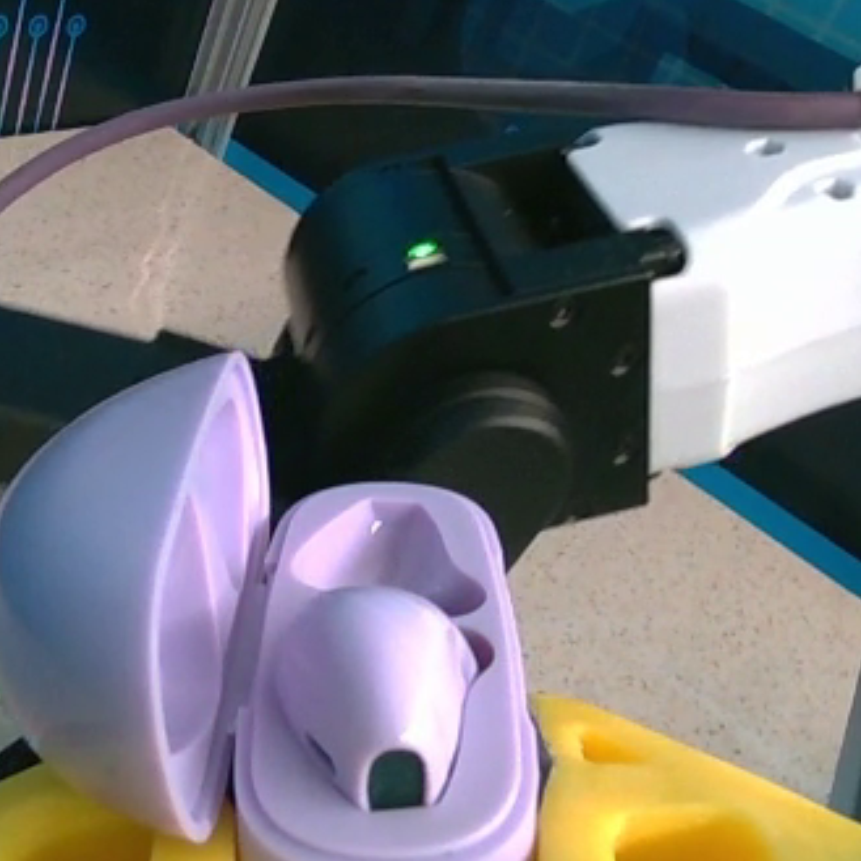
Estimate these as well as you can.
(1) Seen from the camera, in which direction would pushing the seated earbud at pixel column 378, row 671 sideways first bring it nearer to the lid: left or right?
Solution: Left.
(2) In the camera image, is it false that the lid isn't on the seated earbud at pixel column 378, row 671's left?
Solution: Yes.
